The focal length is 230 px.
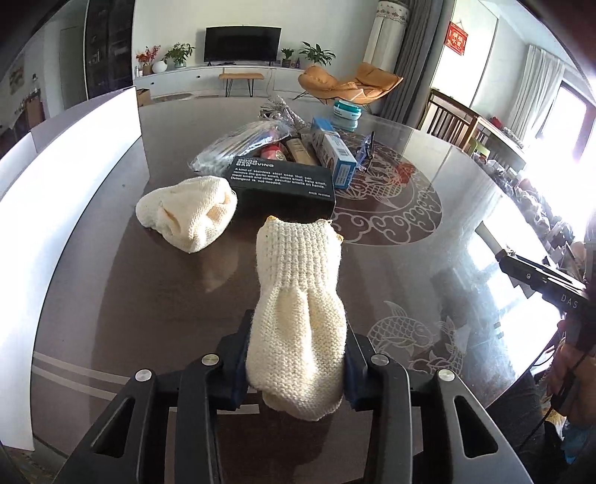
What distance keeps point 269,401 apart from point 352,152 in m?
0.377

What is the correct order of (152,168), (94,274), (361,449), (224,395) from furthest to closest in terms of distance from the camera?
(152,168) → (94,274) → (361,449) → (224,395)

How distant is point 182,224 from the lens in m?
0.141

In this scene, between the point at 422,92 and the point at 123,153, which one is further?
the point at 422,92

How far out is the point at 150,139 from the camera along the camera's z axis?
0.303 m

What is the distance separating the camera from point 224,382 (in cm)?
6.8

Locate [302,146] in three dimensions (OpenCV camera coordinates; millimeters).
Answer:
(14, -150, 280)

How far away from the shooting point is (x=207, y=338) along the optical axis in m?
0.141

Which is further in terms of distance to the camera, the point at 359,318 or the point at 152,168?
the point at 152,168

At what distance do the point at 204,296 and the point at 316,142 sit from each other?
0.269 meters

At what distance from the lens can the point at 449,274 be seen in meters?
0.213

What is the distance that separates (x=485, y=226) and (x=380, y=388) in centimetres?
41.3

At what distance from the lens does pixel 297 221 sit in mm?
211

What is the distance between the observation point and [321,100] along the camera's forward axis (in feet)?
5.170

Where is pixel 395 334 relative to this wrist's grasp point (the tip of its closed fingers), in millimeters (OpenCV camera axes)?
(82, 25, 32)

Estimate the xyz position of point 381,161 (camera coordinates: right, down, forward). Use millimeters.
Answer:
(156, -171, 352)

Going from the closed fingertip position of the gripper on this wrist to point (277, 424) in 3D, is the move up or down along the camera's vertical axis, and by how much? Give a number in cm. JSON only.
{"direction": "down", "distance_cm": 6.7}

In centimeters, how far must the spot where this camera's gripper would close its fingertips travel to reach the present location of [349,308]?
6.1

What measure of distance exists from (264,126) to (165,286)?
9.29 inches

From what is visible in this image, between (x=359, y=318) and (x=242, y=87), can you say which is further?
(x=242, y=87)

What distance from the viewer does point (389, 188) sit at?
0.295 m

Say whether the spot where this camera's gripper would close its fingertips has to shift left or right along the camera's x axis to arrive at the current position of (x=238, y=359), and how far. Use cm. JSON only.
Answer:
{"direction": "left", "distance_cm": 2.0}

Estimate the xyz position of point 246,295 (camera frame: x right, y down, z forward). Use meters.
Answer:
(-0.034, 0.027, 0.165)

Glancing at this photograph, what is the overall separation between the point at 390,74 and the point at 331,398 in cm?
241.2

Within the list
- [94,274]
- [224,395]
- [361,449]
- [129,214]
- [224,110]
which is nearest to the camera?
[224,395]

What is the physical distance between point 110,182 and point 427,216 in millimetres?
432

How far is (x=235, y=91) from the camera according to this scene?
2.053m
